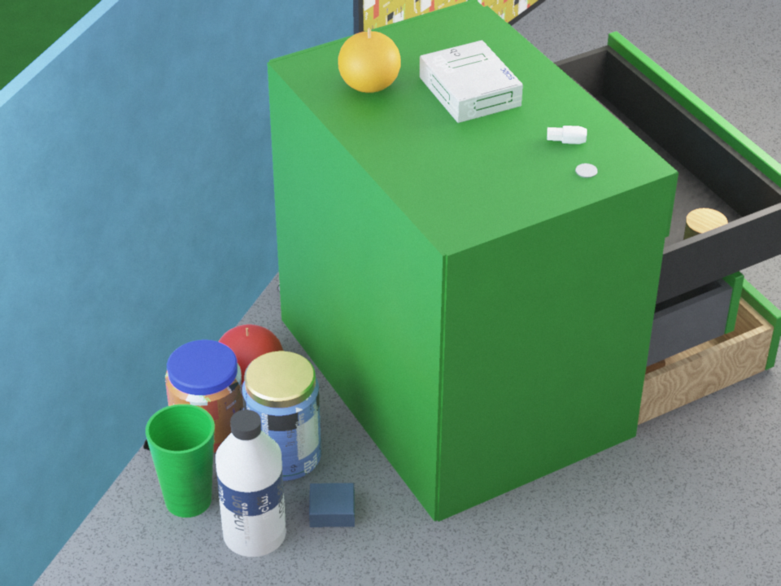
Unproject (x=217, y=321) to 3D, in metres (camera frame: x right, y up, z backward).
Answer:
(-0.296, -0.049, -2.795)

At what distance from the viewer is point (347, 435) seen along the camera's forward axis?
1815 mm

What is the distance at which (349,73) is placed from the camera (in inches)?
64.79

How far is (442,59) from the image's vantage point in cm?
167.3

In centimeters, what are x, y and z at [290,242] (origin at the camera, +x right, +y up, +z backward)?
(-11.3, 5.7, -183.8)

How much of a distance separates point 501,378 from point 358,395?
0.229 m

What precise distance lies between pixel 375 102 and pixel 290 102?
96 millimetres

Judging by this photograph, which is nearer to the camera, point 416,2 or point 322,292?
point 322,292

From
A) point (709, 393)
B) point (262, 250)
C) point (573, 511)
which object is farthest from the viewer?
point (262, 250)

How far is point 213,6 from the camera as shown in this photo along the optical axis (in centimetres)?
245.5

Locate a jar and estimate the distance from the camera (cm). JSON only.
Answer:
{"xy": [286, 408], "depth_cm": 169.1}

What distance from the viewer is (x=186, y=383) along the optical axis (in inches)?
67.95

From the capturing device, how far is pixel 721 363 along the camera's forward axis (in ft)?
6.010

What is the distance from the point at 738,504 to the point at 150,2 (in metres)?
1.087

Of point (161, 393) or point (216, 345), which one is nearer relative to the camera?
point (216, 345)

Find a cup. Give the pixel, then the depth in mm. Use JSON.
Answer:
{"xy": [183, 467], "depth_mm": 1661}

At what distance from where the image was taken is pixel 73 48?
2126mm

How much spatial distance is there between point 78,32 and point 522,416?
848mm

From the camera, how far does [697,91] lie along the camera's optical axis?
232.2 cm
